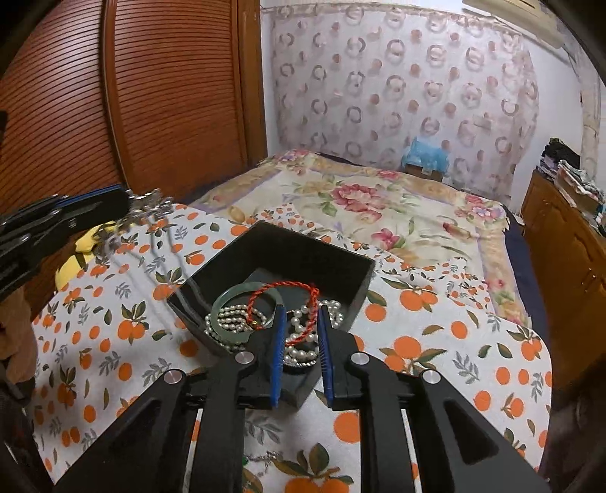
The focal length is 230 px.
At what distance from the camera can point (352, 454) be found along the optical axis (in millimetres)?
123

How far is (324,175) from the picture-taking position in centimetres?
119.9

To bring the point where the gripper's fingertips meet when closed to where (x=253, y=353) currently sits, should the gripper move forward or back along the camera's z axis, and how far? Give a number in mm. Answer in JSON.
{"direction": "back", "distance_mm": 49}

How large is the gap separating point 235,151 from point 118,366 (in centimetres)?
123.9

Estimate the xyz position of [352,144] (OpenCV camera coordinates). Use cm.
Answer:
(44.1, -97.0, 184.5)

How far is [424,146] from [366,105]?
57.6 cm

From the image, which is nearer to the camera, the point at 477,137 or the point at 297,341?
the point at 297,341

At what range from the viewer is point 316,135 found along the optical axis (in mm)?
1941

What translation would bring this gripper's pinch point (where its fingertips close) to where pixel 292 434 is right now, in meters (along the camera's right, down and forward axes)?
(-0.008, 0.098, 0.009)

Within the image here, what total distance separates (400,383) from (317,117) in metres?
2.173

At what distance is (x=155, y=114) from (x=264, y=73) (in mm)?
1545

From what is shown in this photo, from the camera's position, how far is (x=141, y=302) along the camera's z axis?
233 mm

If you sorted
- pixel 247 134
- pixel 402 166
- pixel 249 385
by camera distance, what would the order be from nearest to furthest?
pixel 249 385 < pixel 247 134 < pixel 402 166

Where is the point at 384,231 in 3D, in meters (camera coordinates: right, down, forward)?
(0.297, -0.087, 0.795)

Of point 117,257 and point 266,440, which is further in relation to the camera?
point 117,257

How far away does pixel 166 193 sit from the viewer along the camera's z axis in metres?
0.876

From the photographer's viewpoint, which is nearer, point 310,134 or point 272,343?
point 272,343

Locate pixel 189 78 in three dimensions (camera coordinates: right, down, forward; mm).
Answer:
(-498, -782, 718)

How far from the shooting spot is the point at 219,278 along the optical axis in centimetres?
21.6

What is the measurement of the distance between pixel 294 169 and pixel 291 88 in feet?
3.845

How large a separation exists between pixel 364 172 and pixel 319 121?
98.7 cm

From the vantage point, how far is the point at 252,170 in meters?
1.156

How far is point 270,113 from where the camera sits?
1.956m

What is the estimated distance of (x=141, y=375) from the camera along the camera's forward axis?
0.165 m

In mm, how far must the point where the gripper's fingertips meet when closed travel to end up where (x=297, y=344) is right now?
66

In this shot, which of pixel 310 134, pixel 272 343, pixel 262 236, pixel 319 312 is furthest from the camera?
pixel 310 134

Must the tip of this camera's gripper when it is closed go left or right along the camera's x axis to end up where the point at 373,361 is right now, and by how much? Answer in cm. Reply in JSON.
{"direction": "right", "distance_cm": 2.5}
